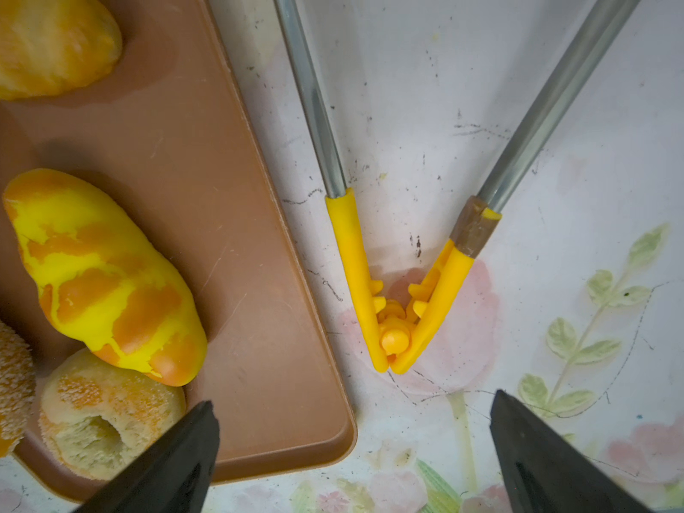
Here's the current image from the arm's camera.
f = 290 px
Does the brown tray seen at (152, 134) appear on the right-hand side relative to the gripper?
no
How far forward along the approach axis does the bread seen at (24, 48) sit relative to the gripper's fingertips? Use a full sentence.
In the gripper's forward direction, the gap from the tips to the bread seen at (24, 48) measures 6.6 centimeters.
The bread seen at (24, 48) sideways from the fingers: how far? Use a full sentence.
The lateral move that lines the hand up with the bread seen at (24, 48) is 12.6 centimeters left.
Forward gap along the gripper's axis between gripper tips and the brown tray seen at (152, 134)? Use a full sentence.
Ignoring sideways offset, the brown tray seen at (152, 134) is ahead of the fingertips along the gripper's axis by 9.4 centimeters.
